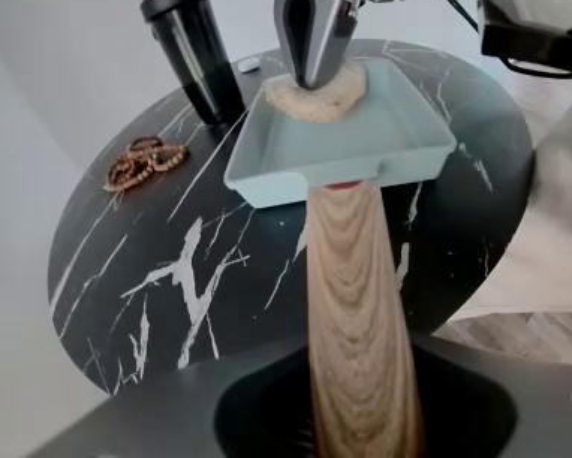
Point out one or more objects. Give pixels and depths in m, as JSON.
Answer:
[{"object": "black bottle", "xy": [195, 36], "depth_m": 0.226}]

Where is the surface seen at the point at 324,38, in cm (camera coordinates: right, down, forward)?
(2.1, -15.7, 15.0)

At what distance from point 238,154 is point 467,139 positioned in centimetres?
20.4

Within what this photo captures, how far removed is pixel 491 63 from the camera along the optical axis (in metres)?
0.883

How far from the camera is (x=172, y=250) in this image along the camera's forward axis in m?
0.194

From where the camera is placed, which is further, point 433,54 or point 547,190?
point 433,54

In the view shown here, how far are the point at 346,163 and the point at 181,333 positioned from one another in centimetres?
15.5

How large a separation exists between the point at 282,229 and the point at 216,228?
5.9 centimetres

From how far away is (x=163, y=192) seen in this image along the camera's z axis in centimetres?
25.3

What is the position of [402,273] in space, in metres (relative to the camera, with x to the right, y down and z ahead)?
(0.065, 0.027, 0.117)

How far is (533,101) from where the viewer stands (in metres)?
0.895

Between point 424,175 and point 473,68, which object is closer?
point 424,175

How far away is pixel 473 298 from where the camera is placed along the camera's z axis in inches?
3.63

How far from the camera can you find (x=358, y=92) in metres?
0.203

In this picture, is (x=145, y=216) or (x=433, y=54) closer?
(x=145, y=216)

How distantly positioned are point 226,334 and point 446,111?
0.939 ft

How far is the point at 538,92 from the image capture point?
91.7 centimetres

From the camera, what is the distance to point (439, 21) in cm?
70.0
